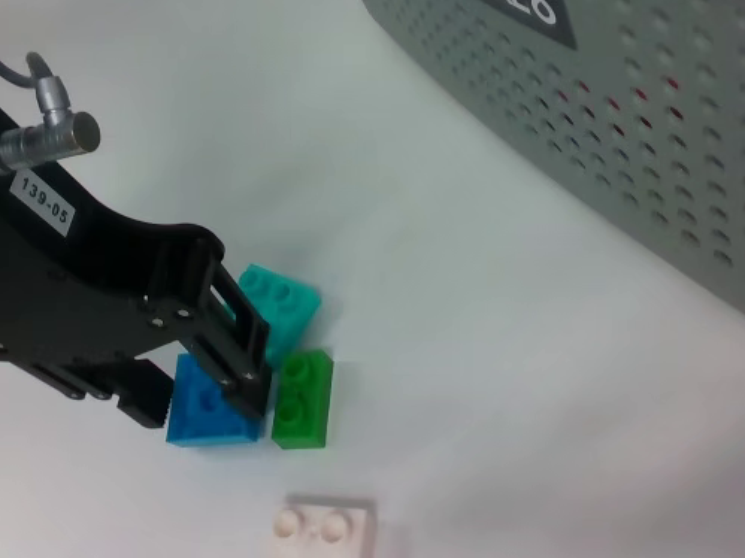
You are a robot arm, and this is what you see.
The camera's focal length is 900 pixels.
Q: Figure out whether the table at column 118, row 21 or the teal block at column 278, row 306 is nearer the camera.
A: the teal block
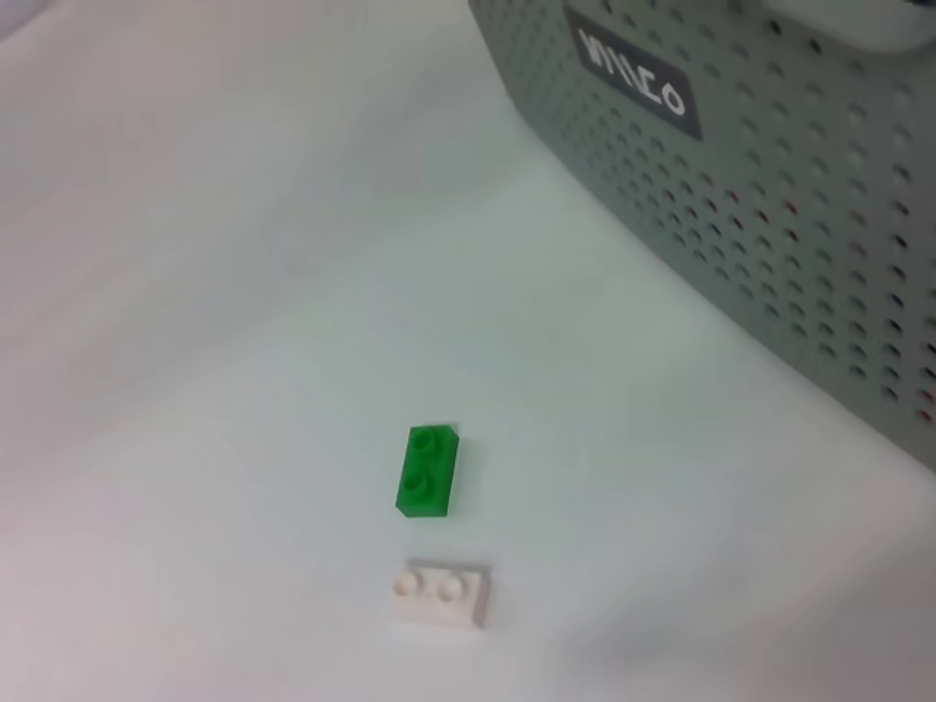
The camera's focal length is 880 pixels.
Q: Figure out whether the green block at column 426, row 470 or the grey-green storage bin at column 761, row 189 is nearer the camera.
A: the grey-green storage bin
